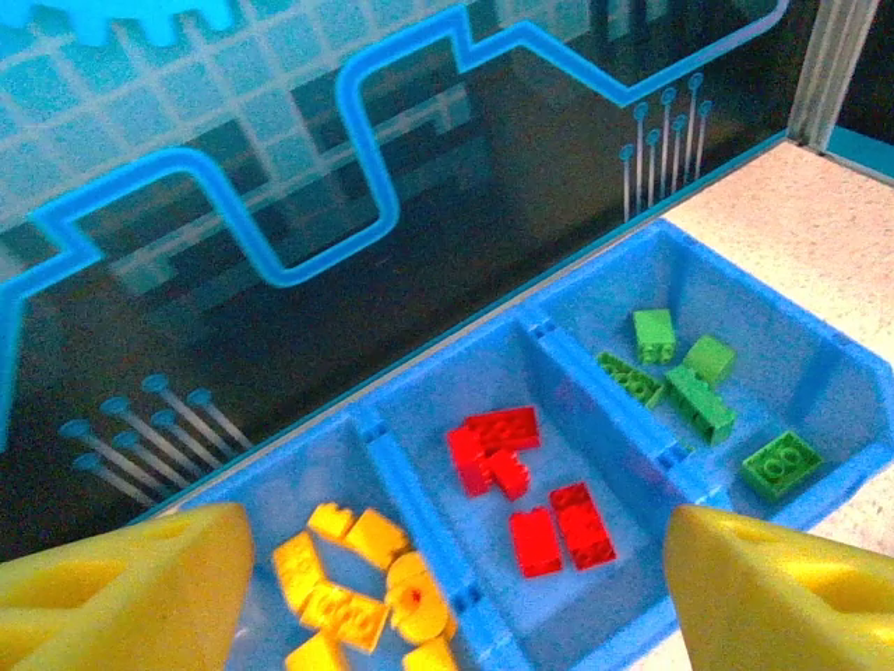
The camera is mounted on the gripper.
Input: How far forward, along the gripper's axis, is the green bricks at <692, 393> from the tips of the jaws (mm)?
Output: about 311 mm
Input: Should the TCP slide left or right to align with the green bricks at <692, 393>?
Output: right
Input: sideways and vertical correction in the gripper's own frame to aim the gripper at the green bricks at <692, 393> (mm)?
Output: right 195 mm, down 173 mm
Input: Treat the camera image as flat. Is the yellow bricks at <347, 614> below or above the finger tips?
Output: below
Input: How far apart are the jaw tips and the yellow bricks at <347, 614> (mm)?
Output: about 370 mm
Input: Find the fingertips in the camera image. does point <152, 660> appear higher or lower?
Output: lower
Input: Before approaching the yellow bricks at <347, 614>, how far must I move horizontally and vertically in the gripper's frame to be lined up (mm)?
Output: left 81 mm, down 301 mm
